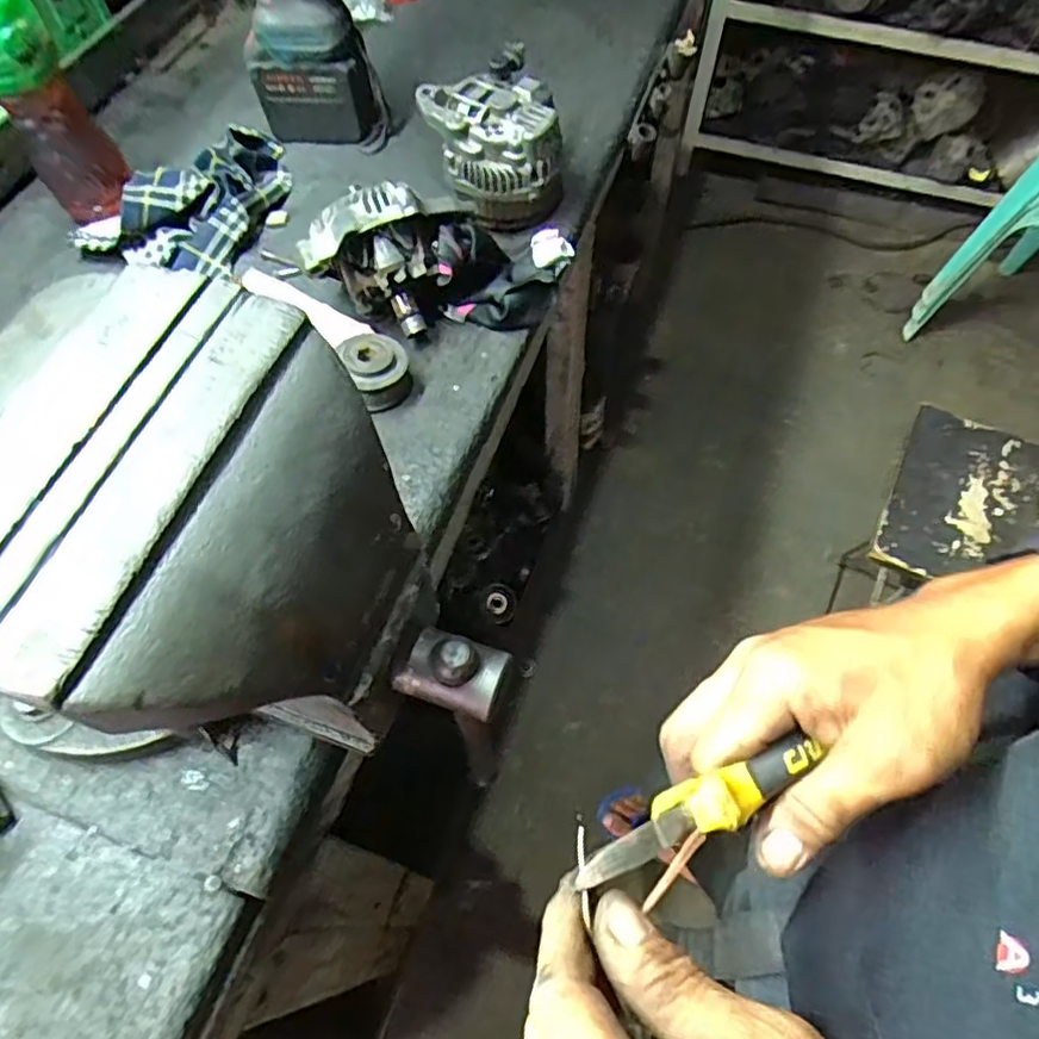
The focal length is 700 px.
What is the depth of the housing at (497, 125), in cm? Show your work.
Endpoints: (469, 75), (539, 223)
True size ≈ 16.5 cm
Size in pixels = sqrt((539 - 469)^2 + (223 - 75)^2) = 164 px
Distance from the camera = focal length * true size / size in pixels = 700 * 16.5 / 164 = 70.4 cm
